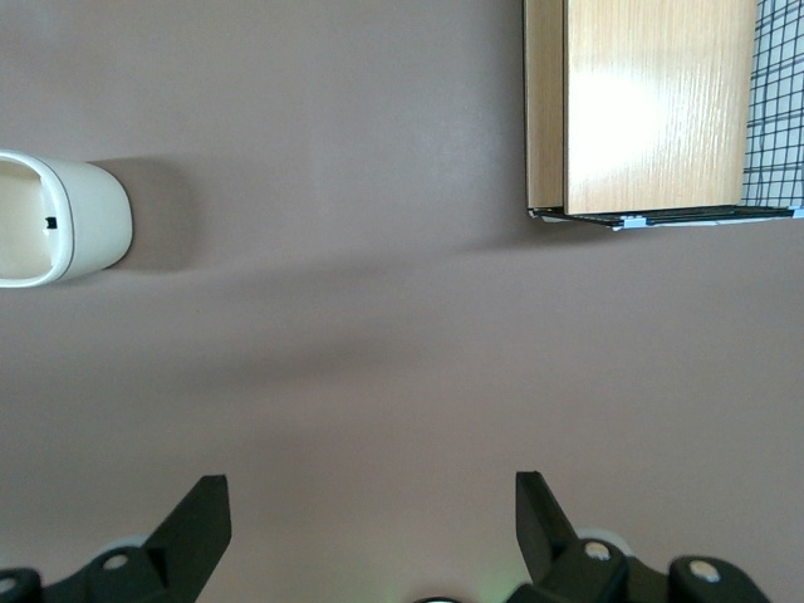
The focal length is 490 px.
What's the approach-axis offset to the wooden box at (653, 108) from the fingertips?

The wooden box at (653, 108) is 289 millimeters ahead.

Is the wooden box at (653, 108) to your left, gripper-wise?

Nope.

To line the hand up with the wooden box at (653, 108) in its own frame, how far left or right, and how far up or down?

It's 222 millimeters right and 186 millimeters up.

